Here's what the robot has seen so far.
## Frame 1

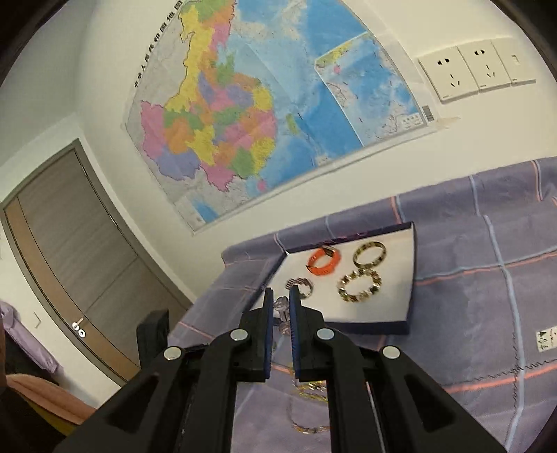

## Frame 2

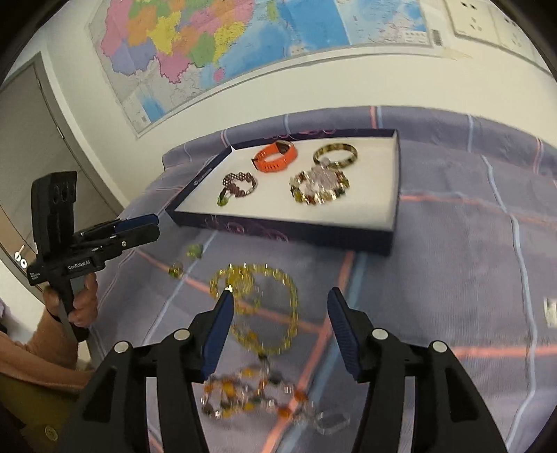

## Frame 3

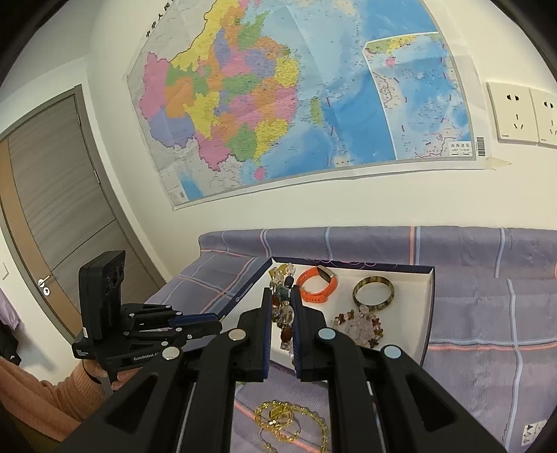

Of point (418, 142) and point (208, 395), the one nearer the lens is point (208, 395).
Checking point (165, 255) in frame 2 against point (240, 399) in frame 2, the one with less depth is point (240, 399) in frame 2.
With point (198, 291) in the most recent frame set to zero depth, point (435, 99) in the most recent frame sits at -273 millimeters.
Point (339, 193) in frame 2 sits 219 millimeters from the camera.
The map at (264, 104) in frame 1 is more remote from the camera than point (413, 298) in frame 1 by 155 millimeters.
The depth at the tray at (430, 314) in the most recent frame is 192 millimeters.
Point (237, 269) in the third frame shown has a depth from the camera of 481 millimeters.
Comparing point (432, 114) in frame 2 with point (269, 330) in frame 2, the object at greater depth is point (432, 114) in frame 2.
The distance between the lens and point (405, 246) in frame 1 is 309 millimeters.
